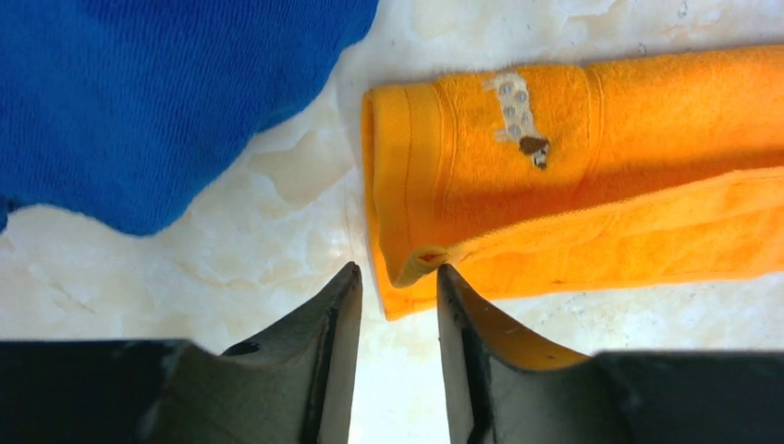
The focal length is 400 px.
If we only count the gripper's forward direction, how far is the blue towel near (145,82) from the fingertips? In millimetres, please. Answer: 15 mm
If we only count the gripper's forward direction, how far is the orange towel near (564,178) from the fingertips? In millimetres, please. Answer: 55 mm
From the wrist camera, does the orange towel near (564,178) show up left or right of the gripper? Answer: right
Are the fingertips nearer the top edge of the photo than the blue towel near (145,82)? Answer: no
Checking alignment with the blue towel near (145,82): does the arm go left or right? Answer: left
